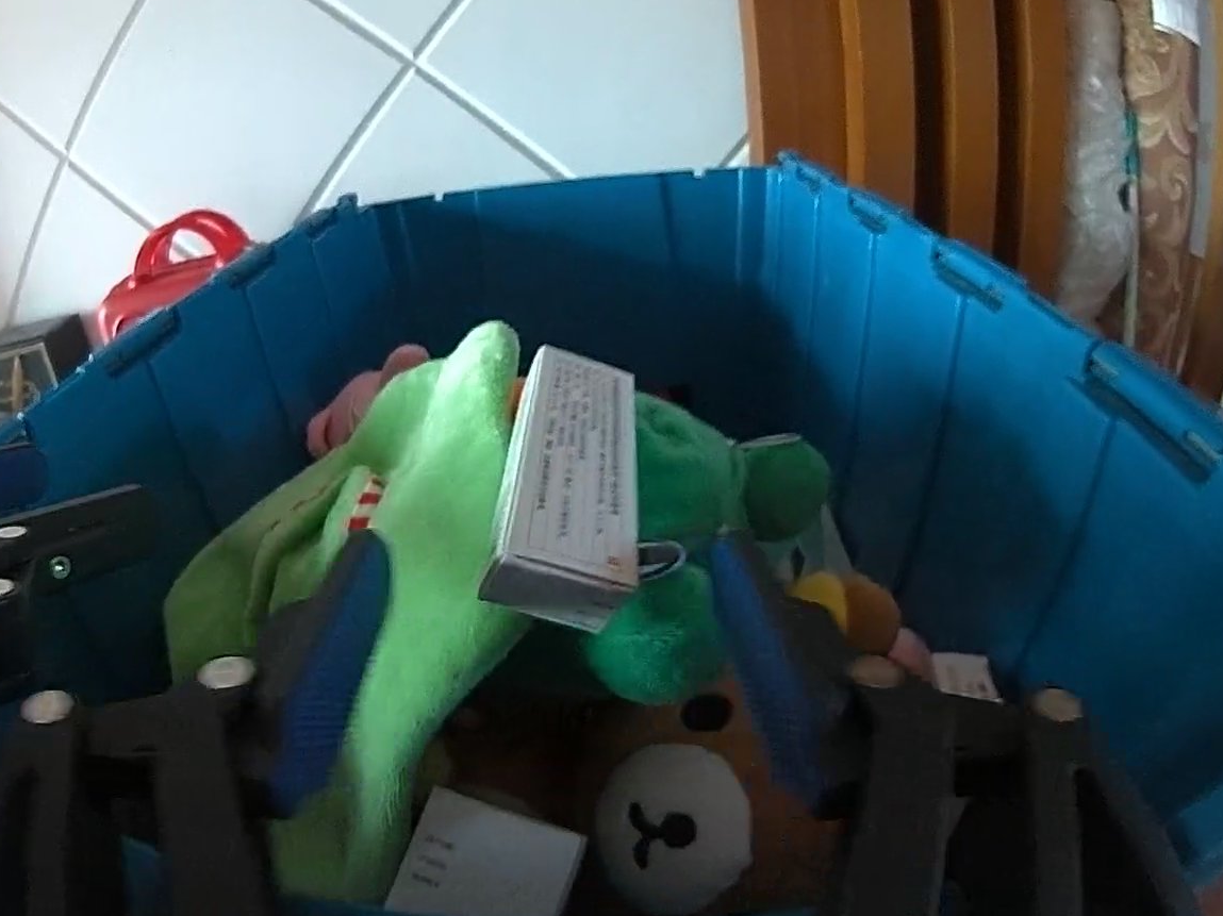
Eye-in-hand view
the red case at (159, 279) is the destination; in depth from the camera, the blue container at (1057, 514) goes farther
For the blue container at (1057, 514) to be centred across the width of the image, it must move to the left.
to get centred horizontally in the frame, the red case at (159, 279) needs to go right.
